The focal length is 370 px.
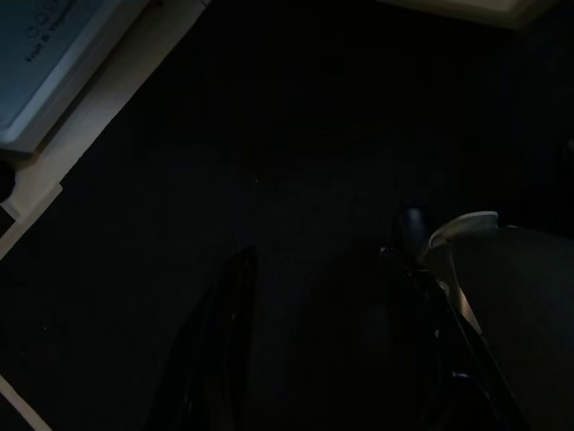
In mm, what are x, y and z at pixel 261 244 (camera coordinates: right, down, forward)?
(-49, 54, 628)

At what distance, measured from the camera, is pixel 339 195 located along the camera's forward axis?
1.993ft

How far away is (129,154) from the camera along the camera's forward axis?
0.651m

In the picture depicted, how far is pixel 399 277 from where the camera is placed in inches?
3.69

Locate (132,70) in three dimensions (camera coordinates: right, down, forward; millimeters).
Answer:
(-278, -252, 636)

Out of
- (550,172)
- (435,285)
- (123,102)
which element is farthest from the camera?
(123,102)

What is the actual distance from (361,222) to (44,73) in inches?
21.95

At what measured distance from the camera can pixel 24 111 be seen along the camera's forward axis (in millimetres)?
583

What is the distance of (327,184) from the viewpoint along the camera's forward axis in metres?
0.609

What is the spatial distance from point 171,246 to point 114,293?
14.2 cm

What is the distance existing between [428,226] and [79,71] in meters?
0.626

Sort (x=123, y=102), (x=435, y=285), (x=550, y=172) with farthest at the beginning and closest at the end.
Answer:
(x=123, y=102)
(x=550, y=172)
(x=435, y=285)

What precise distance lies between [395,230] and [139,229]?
1.480ft

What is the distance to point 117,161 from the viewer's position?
65.4 cm

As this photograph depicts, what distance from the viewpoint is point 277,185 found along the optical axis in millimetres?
621

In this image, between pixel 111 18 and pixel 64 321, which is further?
pixel 64 321

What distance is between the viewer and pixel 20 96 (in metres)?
0.565

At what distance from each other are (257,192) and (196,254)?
157mm

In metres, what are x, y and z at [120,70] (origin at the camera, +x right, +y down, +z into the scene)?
(-0.299, -0.253, 0.638)

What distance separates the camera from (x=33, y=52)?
1.738 ft

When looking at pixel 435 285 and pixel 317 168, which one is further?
pixel 317 168

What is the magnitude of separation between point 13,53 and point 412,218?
64.0 cm
